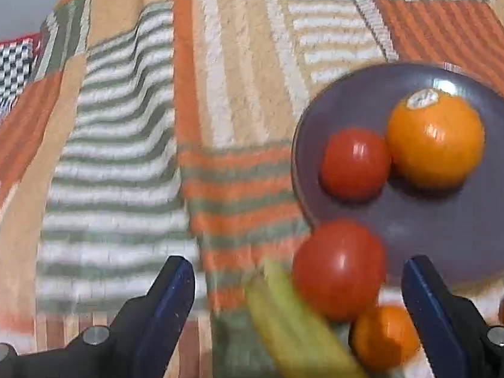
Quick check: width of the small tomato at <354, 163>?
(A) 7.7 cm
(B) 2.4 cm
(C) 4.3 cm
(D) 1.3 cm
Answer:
C
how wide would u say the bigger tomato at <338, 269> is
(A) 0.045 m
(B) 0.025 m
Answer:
A
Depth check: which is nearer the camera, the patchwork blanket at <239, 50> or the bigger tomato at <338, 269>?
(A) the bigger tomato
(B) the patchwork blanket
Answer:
A
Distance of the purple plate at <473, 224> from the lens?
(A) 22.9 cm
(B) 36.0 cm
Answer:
A
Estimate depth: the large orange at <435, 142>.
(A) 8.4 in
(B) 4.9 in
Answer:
A
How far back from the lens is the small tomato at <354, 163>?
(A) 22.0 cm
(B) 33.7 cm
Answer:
A
